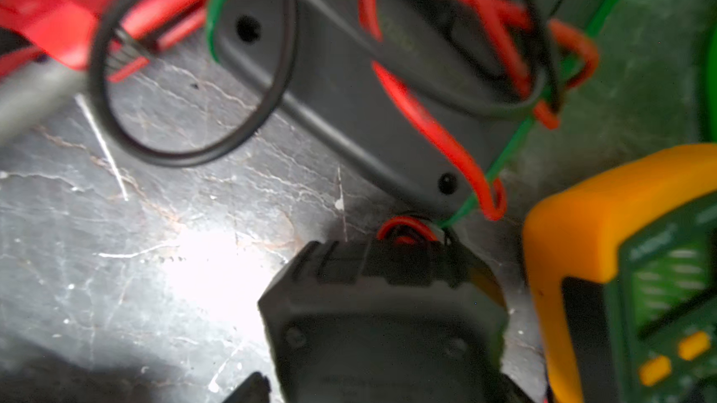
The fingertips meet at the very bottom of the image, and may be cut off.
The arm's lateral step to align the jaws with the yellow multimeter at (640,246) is 7 centimeters to the right.
